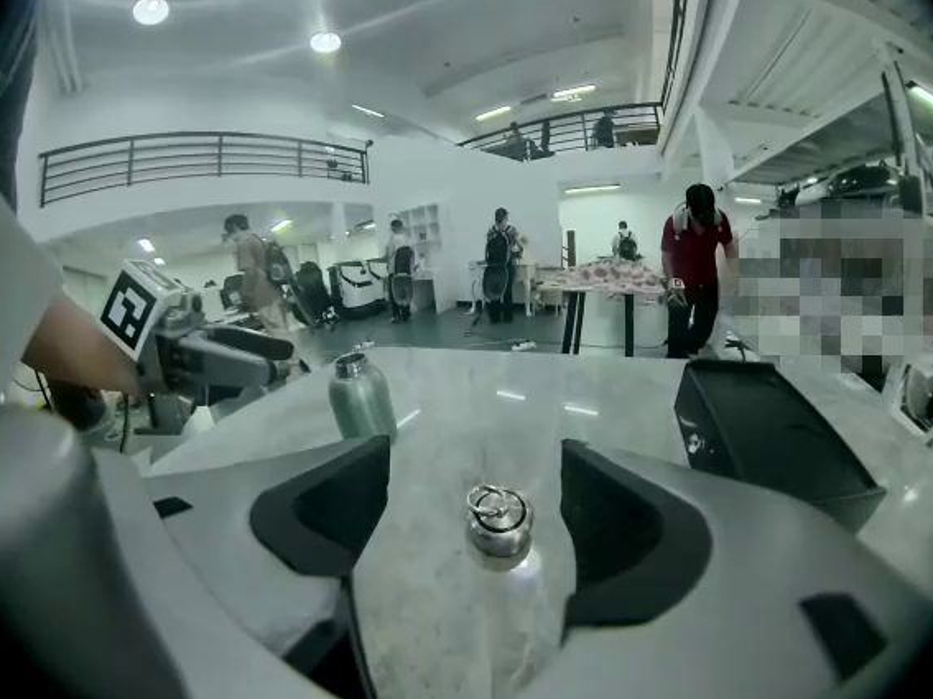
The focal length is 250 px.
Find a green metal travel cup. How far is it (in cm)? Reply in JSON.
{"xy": [359, 395], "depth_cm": 27.4}
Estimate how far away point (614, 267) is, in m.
1.55
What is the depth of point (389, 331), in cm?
365.4
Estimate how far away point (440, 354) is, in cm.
60.6
